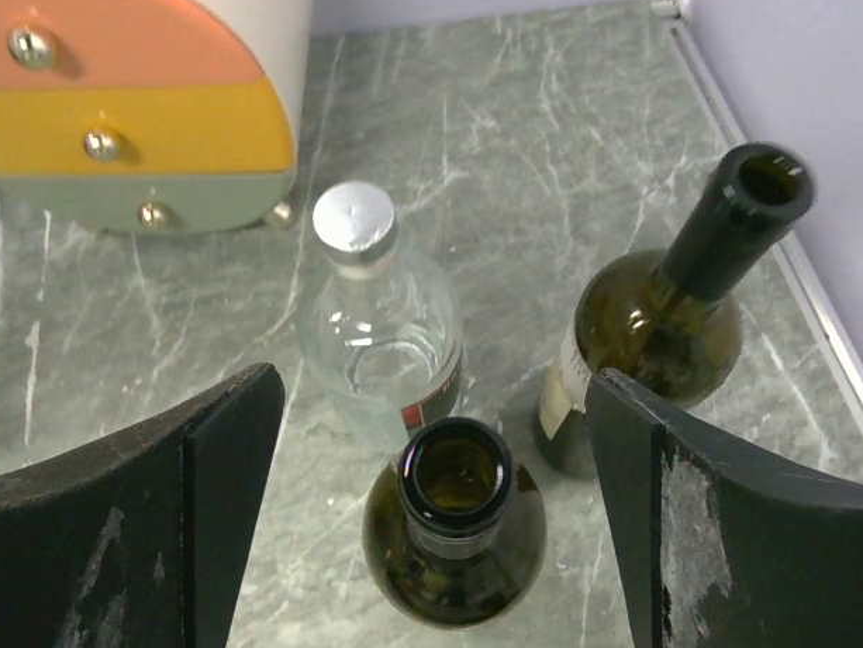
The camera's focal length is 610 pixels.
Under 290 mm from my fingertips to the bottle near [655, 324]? yes
